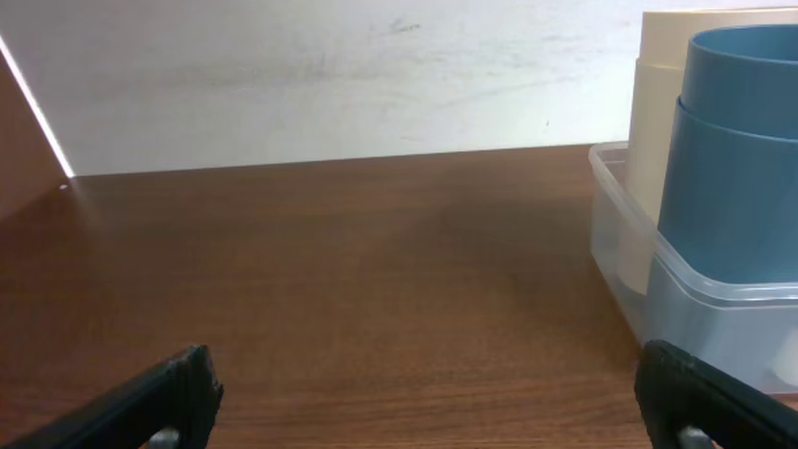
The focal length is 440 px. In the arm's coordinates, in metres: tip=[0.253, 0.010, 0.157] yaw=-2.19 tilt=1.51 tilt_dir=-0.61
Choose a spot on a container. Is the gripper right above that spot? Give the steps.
Container: at (729, 322)
Going straight down, the gripper lands: below the image
Error right in the image: about 0.148 m
Error up in the image: about 0.101 m
Image right, in the arm's axes = (cos(yaw), sin(yaw)) = (cos(-2.19), sin(-2.19)) = (-0.580, -0.814)
Image up, in the arm's axes = (-sin(yaw), cos(yaw)) = (0.814, -0.580)
Move = error right * image right + error up * image up = 0.148 * (-0.580, -0.814) + 0.101 * (0.814, -0.580) = (-0.004, -0.179) m
Goal = tip + move = (0.253, 0.010) + (-0.004, -0.179) = (0.249, -0.169) m
Distance to move = sqrt((-0.004)^2 + (-0.179)^2) = 0.179 m
Lined up (within 0.02 m)? 0.179 >= 0.02, so no
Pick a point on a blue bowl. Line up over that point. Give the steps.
Blue bowl: at (762, 202)
Going straight down, the gripper lands: below the image
Error right in the image: about 0.145 m
Error up in the image: about 0.103 m
Image right, in the arm's axes = (cos(yaw), sin(yaw)) = (cos(-2.19), sin(-2.19)) = (-0.580, -0.814)
Image up, in the arm's axes = (-sin(yaw), cos(yaw)) = (0.814, -0.580)
Move = error right * image right + error up * image up = 0.145 * (-0.580, -0.814) + 0.103 * (0.814, -0.580) = (0.000, -0.178) m
Goal = tip + move = (0.253, 0.010) + (0.000, -0.178) = (0.253, -0.168) m
Distance to move = sqrt(0.000^2 + (-0.178)^2) = 0.178 m
Lined up before moving (within 0.02 m)? 0.178 >= 0.02, so no
